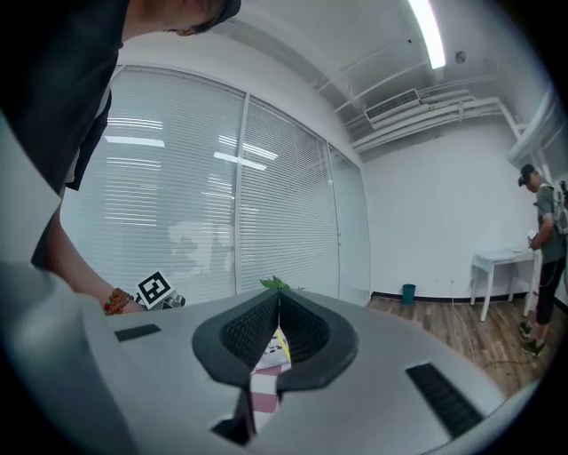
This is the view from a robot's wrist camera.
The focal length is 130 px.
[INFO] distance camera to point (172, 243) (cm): 55.5
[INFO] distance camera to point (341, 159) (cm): 175.9
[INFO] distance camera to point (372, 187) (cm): 221.8
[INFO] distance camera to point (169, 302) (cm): 18.9
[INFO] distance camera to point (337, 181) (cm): 157.1
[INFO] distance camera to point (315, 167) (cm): 132.5
